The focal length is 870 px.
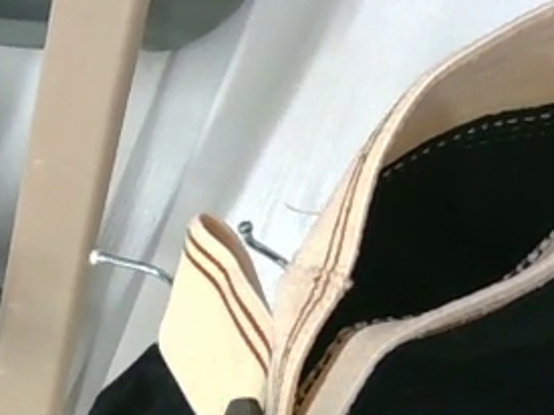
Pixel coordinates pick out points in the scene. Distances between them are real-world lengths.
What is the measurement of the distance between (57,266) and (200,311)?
13.8 cm

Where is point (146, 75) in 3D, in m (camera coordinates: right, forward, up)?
(-0.053, 0.362, 0.052)

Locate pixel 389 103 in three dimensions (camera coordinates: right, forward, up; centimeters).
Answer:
(3.8, 30.1, 3.4)

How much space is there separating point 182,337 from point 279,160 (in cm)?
14.6

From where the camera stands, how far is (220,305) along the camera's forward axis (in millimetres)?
172

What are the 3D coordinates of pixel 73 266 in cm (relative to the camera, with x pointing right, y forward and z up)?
(-7.0, 30.1, -2.1)

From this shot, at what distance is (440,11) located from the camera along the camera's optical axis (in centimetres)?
29.6

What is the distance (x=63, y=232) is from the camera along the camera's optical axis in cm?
29.9

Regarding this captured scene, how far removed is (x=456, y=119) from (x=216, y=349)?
0.068 metres

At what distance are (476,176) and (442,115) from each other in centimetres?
1.6

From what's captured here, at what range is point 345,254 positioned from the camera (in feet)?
0.364

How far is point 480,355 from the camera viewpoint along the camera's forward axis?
204mm

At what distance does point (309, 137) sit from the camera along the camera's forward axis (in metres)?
0.315

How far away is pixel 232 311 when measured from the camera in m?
0.168

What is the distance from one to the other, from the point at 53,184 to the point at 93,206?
0.015 meters

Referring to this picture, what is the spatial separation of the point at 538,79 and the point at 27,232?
0.211m

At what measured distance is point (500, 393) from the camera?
0.206 metres

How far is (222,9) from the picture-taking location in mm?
327
